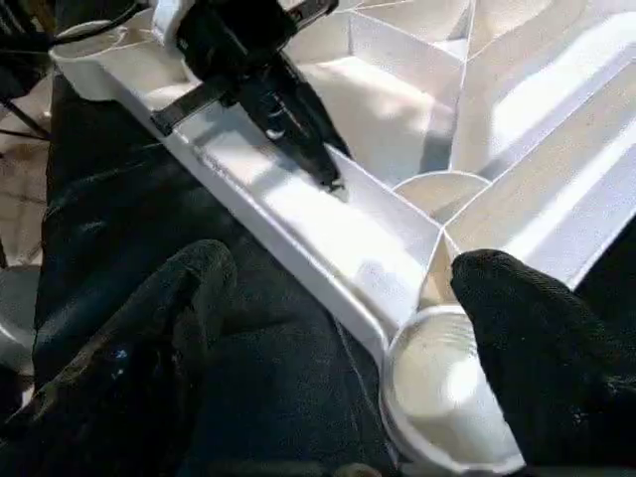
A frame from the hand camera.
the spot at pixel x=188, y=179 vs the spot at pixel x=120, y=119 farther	the spot at pixel x=120, y=119
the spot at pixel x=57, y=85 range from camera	29.7 cm
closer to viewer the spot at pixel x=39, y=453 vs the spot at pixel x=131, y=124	the spot at pixel x=39, y=453
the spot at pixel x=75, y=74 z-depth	25.6 cm
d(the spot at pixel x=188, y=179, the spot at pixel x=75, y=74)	11.5 cm
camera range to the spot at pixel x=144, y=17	28.0 cm
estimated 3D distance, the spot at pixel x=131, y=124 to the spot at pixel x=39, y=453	25.8 cm
